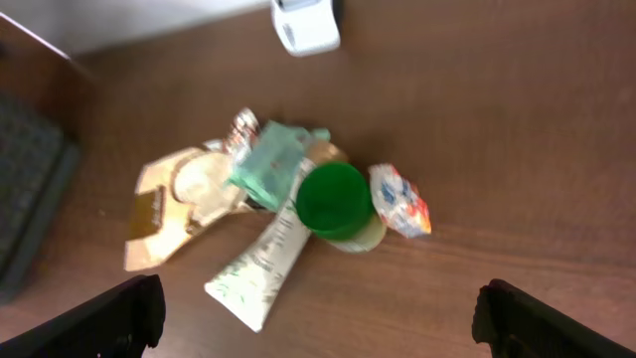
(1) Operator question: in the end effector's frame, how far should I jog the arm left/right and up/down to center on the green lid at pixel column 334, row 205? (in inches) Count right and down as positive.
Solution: 0.6, 2.5
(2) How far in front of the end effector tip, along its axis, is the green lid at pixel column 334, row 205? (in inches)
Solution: 6.6
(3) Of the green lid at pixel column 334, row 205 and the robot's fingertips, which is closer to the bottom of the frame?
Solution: the robot's fingertips
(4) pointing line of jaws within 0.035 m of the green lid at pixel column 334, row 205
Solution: no
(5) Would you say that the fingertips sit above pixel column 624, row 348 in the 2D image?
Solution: yes
